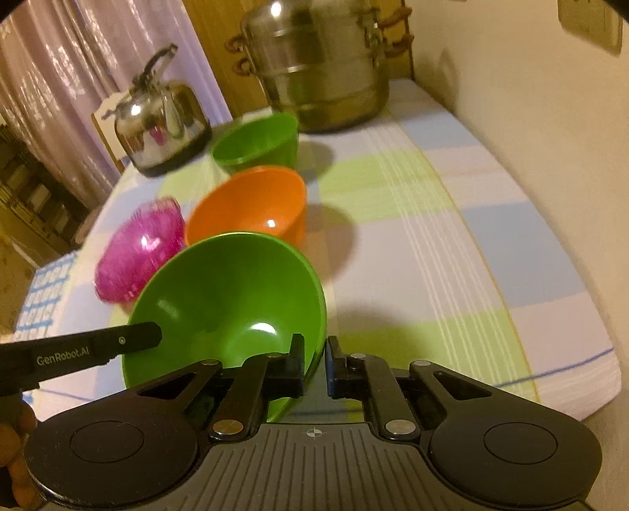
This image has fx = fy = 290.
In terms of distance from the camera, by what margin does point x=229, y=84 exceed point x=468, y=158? 9.3 inches
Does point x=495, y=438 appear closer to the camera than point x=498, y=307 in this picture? Yes
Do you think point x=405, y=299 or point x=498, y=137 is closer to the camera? Point x=405, y=299
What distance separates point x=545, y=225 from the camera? 11.3 inches
